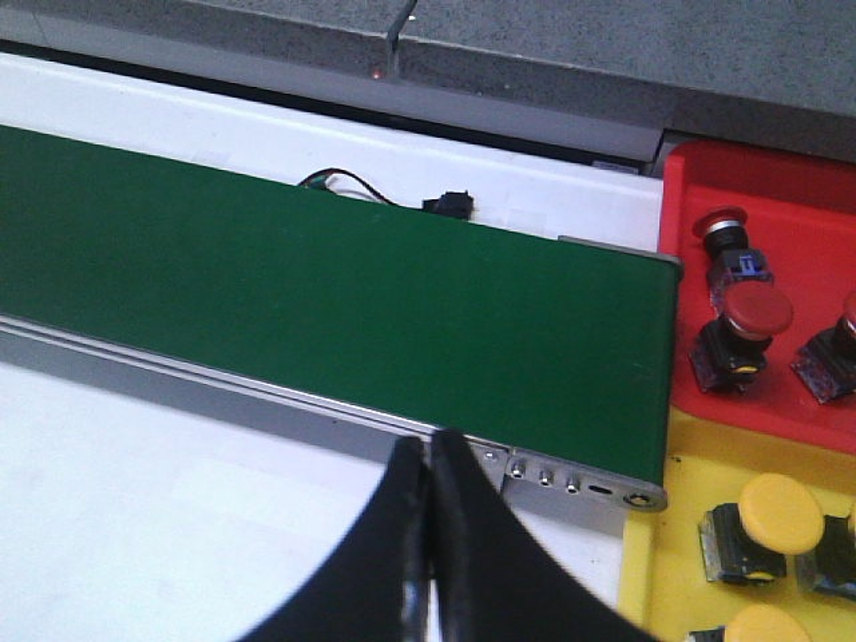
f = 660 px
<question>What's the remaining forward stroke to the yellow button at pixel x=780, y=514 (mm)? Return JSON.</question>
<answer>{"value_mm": 161}</answer>
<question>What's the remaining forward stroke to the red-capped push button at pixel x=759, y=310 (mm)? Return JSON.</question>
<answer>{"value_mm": 258}</answer>
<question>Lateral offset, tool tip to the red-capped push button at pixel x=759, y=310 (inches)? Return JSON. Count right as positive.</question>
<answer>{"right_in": 7.4}</answer>
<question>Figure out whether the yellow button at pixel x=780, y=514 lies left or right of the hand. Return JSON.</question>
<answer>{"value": "right"}</answer>
